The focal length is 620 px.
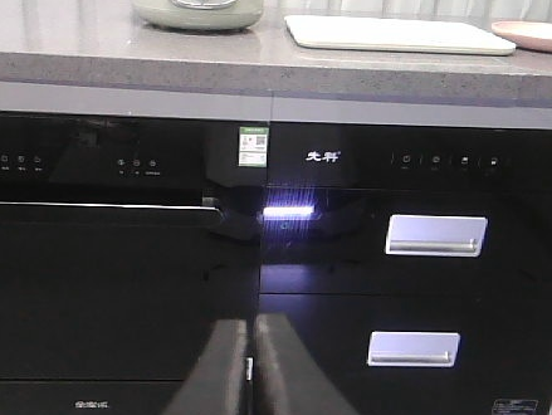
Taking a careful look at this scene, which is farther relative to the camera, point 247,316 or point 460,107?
point 247,316

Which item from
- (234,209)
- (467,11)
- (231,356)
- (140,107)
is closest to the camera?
(231,356)

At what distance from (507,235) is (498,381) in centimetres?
32.0

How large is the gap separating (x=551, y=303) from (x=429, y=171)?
36.2cm

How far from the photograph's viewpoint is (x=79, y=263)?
1.017 meters

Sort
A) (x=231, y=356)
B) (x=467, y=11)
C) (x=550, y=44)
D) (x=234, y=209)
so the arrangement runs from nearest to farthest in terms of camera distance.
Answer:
(x=231, y=356) < (x=234, y=209) < (x=550, y=44) < (x=467, y=11)

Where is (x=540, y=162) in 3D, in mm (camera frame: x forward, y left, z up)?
(1029, -423, 72)

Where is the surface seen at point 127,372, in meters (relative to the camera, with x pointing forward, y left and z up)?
(1.128, 0.270, -0.301)

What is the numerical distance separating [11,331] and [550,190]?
3.063 ft

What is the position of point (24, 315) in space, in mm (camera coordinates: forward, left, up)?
(1047, 427, -183)

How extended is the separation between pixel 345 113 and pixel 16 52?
0.489 metres

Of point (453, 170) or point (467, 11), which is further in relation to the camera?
point (467, 11)

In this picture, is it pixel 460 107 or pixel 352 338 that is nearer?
pixel 460 107

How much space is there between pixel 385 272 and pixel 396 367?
0.704 ft

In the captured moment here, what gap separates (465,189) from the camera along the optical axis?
3.406 feet

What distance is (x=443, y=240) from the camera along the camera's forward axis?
1076 millimetres

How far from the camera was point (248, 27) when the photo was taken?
1.178 meters

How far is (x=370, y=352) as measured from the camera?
116.8cm

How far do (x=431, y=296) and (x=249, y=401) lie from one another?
3.488ft

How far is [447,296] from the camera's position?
3.698ft

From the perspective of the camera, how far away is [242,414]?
8.8 centimetres

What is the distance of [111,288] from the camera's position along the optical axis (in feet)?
3.430

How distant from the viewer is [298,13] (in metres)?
1.420
